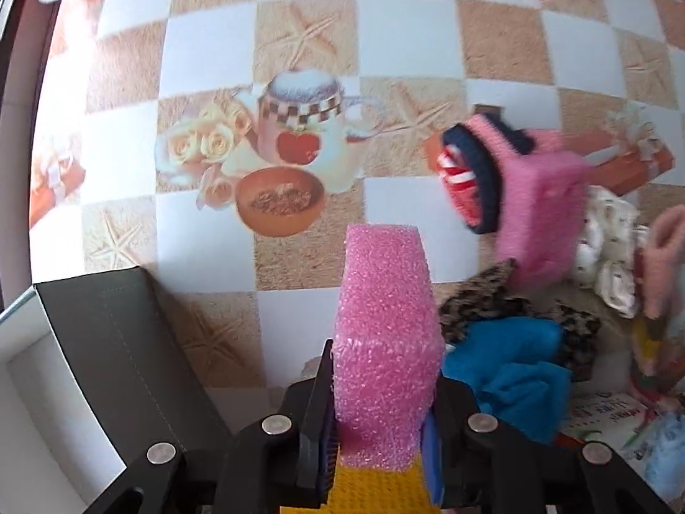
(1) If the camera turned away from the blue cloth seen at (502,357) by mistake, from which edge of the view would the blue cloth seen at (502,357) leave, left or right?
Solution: right
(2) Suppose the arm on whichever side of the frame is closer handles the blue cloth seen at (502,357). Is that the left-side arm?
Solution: no
